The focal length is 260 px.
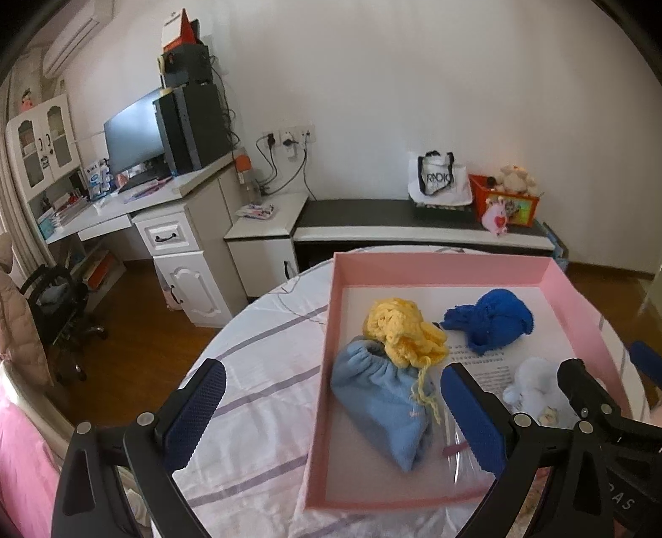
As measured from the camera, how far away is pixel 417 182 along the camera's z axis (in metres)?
1.108

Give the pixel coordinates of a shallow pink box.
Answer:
(440,270)

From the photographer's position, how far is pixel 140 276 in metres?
1.988

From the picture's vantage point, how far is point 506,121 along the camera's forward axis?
0.930m

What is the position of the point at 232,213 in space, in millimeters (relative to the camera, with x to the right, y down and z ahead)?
(-500, -286, 1279)

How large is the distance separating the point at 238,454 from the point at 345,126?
124.1cm

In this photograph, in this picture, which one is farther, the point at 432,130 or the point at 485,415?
the point at 432,130

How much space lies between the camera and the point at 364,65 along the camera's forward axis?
912 mm

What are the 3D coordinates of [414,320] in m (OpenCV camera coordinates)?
(0.080, 0.048, 0.242)

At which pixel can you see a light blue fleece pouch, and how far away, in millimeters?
[381,405], 217 millimeters

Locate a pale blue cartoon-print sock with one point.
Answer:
(535, 388)

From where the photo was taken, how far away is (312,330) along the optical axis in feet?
1.019

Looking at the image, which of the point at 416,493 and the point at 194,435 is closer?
the point at 194,435

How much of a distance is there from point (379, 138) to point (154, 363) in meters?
1.719

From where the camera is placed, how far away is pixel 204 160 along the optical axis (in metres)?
1.102

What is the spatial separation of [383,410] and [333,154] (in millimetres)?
1191

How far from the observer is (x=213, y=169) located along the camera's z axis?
1.112 metres

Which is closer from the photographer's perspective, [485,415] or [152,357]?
[485,415]

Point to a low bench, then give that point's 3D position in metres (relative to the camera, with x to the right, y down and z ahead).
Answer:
(415,222), at (0.390, -0.220, 1.183)

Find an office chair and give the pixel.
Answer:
[57,315]

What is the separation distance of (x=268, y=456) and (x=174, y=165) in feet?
3.770

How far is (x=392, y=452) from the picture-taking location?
186mm
